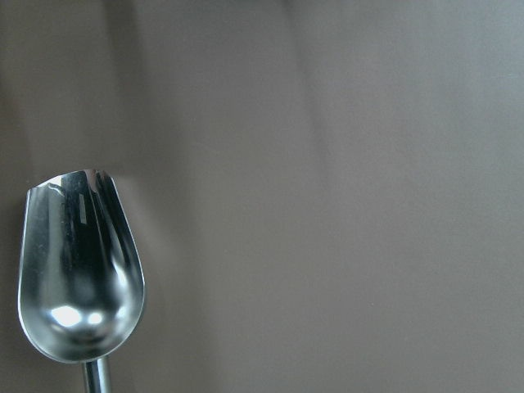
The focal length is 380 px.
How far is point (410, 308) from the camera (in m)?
0.332
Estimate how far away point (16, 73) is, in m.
0.316
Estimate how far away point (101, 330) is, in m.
0.295
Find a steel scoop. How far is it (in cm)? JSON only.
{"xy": [80, 282], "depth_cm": 29.7}
